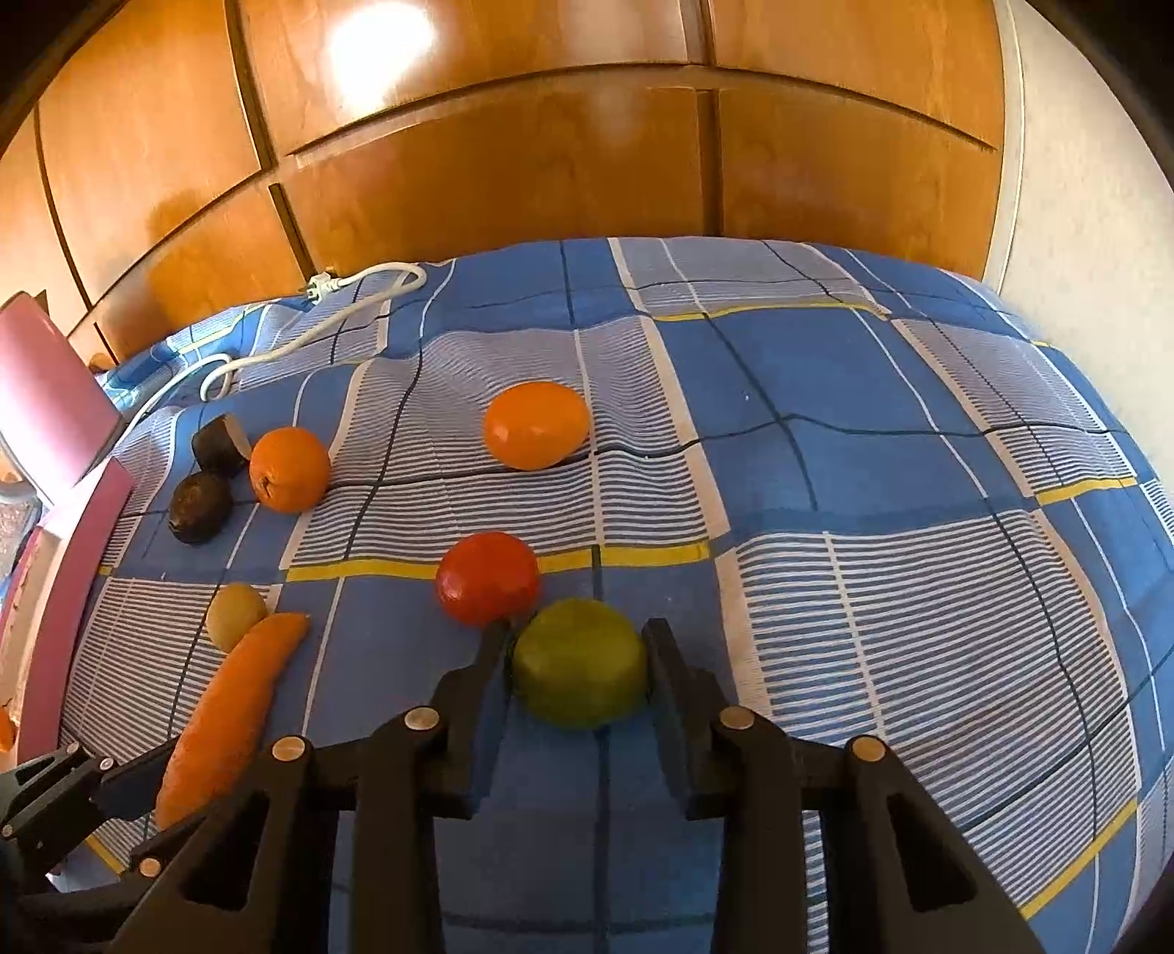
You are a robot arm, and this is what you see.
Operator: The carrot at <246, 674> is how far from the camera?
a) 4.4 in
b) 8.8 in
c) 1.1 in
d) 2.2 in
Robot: a
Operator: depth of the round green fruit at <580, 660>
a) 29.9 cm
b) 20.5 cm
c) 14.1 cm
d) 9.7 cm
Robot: d
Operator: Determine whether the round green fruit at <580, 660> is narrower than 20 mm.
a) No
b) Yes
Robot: a
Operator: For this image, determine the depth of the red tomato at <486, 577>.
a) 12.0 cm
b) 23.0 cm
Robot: a
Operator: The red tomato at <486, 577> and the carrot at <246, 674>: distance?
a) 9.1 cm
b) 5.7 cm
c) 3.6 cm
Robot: a
